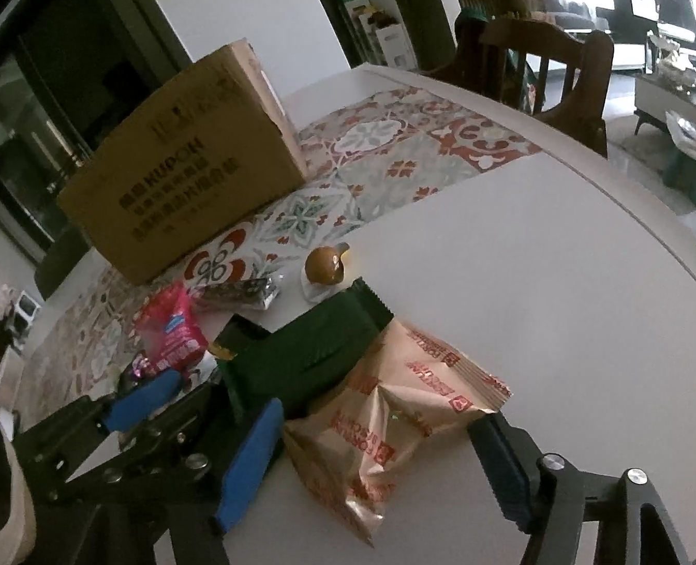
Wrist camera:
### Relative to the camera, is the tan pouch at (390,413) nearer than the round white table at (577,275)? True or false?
true

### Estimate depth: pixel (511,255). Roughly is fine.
approximately 154 mm

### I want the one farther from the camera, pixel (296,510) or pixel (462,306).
pixel (462,306)

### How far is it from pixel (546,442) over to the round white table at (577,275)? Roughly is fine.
approximately 85 mm

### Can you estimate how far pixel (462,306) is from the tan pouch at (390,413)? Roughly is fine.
approximately 75 mm

